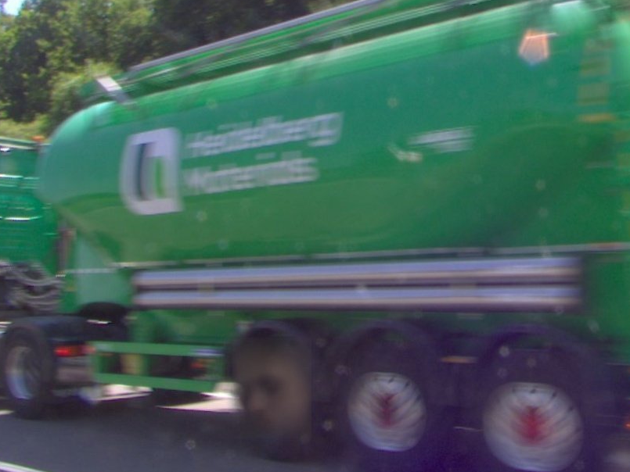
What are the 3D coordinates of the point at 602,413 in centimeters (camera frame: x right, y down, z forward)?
(187, 113, 476)

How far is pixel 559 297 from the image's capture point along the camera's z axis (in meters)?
5.00

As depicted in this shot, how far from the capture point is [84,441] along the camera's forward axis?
811cm

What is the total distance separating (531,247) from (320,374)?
2.10 metres

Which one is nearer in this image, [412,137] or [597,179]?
[597,179]

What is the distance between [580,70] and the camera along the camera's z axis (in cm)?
496

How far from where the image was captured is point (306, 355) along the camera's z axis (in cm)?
672

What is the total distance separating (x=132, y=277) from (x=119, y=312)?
45 centimetres

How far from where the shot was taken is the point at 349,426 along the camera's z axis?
624cm

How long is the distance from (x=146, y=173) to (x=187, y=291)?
51.1 inches

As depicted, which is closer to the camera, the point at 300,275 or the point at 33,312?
the point at 300,275

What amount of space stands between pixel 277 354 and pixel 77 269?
636 centimetres

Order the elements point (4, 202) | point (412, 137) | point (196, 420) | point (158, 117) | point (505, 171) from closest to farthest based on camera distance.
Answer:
1. point (505, 171)
2. point (412, 137)
3. point (158, 117)
4. point (196, 420)
5. point (4, 202)

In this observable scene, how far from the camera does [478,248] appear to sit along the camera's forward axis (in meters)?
5.71

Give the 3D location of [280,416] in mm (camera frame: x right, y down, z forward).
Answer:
(-383, 2033, 9151)

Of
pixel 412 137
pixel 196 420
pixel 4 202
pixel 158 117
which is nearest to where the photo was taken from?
pixel 412 137

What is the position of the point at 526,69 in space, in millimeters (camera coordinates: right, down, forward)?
(1473, -1129, 5278)

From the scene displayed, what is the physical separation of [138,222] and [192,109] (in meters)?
1.33

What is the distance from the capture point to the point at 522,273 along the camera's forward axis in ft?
17.1

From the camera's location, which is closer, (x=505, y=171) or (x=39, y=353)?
(x=505, y=171)

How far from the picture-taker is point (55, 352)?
31.0ft

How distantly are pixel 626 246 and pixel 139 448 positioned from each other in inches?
194

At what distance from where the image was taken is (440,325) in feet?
20.7
